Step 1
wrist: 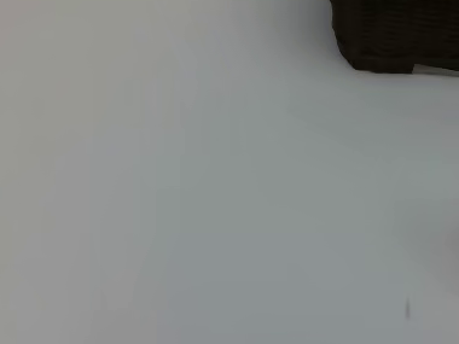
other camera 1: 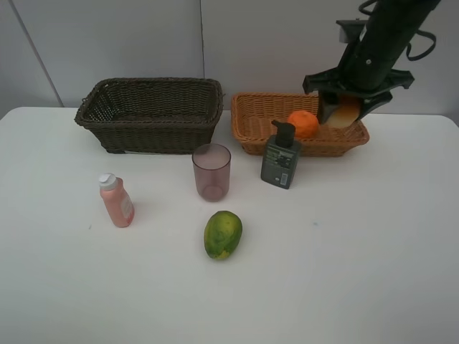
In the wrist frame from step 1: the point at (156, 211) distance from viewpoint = 18.0 inches
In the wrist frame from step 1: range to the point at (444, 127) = 19.4 inches
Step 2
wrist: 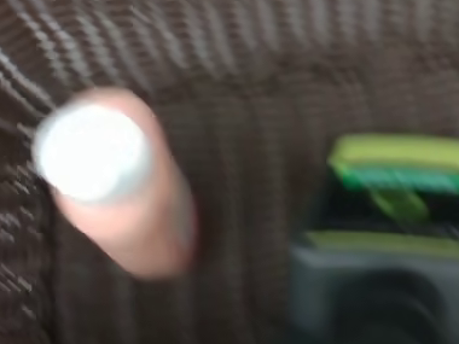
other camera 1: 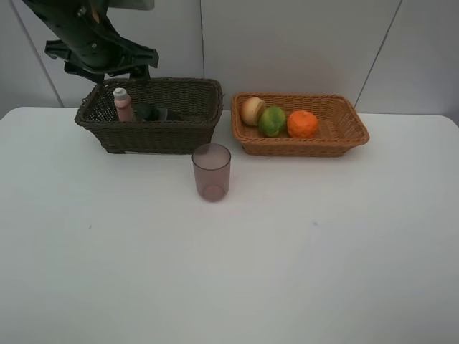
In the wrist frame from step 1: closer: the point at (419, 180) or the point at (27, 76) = the point at (419, 180)
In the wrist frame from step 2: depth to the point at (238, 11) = 13.4 inches
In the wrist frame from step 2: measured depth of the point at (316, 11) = 13.5 inches
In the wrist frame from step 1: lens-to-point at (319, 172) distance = 18.6 inches
